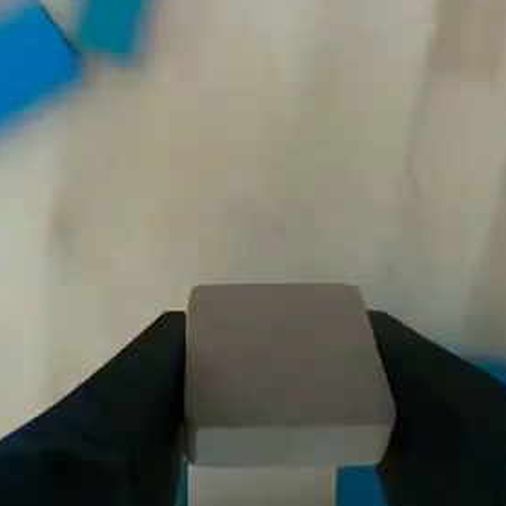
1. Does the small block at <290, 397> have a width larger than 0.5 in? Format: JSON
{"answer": true}
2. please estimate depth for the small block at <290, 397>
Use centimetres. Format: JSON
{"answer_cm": 8.4}
